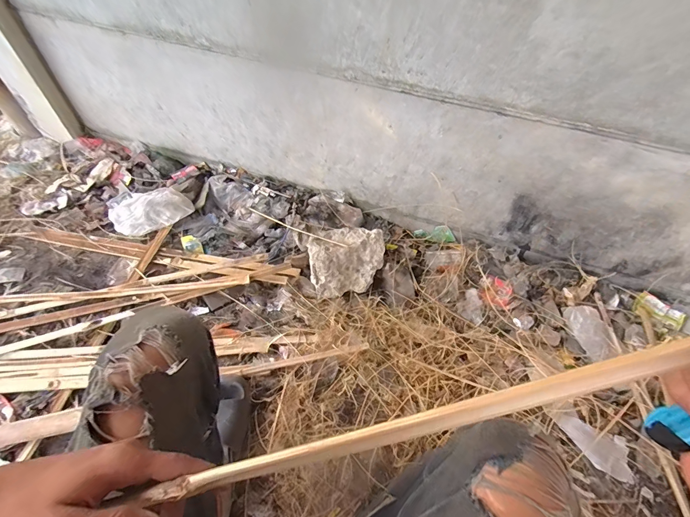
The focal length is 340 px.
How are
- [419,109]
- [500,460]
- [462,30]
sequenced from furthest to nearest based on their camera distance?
[419,109], [462,30], [500,460]

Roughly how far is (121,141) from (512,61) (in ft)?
4.247

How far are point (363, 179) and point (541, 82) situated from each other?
507 mm

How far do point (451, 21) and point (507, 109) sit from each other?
8.84 inches

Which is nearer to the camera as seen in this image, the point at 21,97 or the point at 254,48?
the point at 254,48

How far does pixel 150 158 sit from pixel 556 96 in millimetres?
1225

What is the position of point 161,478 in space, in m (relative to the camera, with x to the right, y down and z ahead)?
(-0.147, 0.176, 0.270)

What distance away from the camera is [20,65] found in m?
1.114

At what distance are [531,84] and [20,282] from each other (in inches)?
53.65

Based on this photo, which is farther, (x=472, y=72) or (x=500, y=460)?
(x=472, y=72)

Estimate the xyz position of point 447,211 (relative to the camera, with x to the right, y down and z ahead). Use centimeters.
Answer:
(30.7, -14.3, 101.4)

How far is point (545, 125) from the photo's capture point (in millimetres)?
753

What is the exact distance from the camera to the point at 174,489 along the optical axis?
263 millimetres

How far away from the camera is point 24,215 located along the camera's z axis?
3.381 ft

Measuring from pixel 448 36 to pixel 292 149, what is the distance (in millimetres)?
540

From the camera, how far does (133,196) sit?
108.7 centimetres

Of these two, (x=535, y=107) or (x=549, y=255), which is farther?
(x=549, y=255)

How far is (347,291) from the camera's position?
0.947 metres

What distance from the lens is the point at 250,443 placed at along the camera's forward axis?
0.728 m

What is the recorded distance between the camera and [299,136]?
3.302 ft

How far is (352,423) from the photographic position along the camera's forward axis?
0.756 metres

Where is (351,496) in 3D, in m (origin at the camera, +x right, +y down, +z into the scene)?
(0.013, 0.481, 0.681)

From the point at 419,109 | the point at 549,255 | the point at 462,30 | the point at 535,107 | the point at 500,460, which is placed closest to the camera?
the point at 500,460
